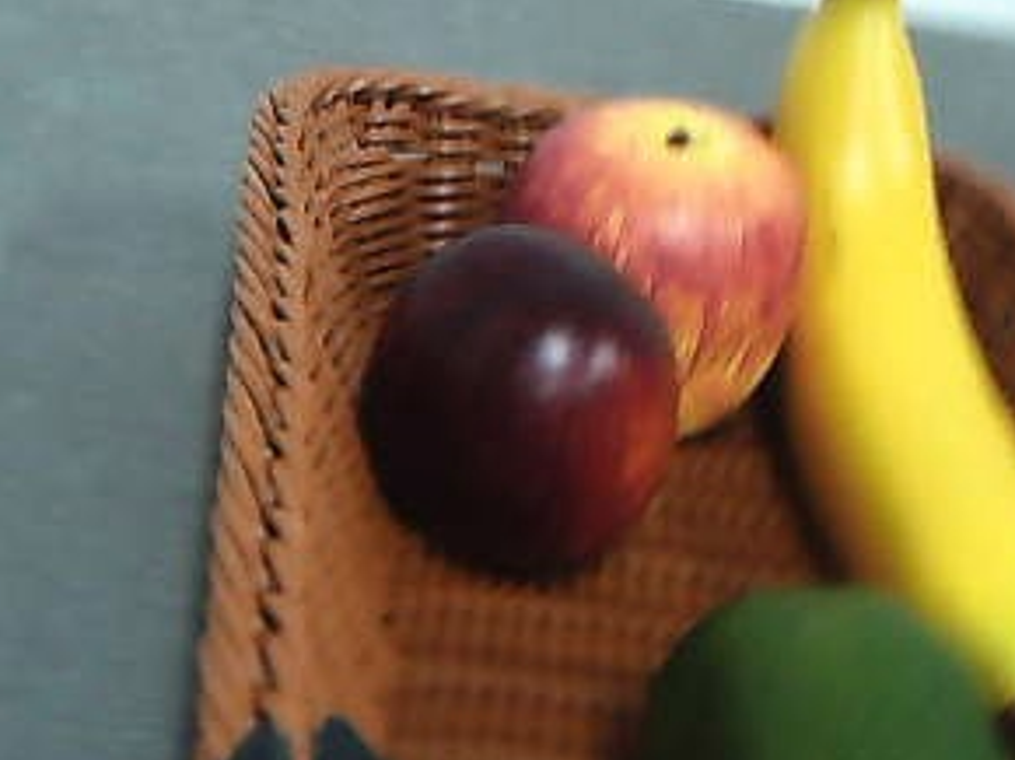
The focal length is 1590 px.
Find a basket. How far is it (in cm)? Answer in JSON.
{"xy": [260, 457], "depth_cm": 26.1}
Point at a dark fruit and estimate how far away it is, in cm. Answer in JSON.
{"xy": [519, 397], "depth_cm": 29.9}
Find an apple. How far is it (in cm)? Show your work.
Position in the image: (670, 239)
Opposite edges: (593, 106), (776, 353)
Size in pixels = √((776 − 593)² + (353 − 106)²) = 307 px
Real size ≈ 6.9 cm
Distance from the camera = focal length × real size ÷ size in pixels = 1590 × 6.9 ÷ 307 = 35.7 cm
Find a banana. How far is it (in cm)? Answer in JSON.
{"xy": [922, 351], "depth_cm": 33.9}
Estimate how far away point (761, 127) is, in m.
0.393
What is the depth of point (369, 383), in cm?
32.5
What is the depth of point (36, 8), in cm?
59.4
